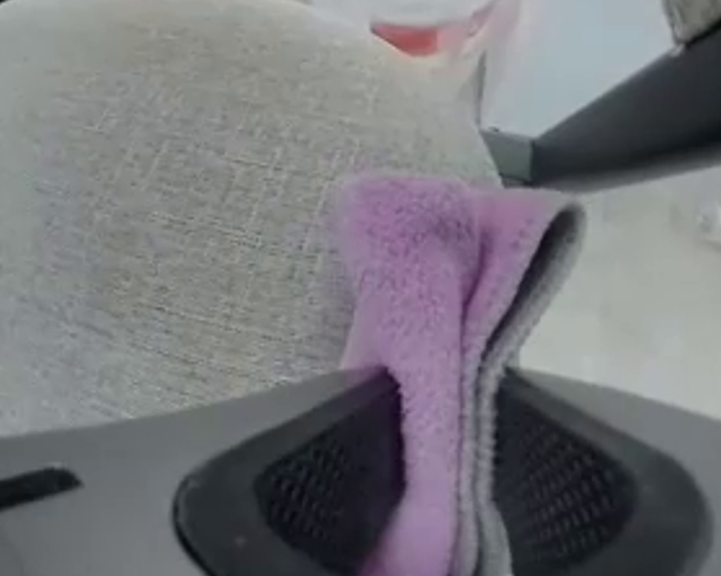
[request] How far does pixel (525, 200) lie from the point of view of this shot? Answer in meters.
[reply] 0.093 meters.
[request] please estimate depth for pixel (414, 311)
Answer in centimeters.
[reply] 10.1 centimeters.
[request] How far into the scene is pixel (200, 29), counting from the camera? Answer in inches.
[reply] 6.2 inches.
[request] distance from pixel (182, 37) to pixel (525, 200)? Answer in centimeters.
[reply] 17.1 centimeters.
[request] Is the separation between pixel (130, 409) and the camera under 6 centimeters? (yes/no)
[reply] No.
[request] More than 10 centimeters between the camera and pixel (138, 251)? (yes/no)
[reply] Yes.
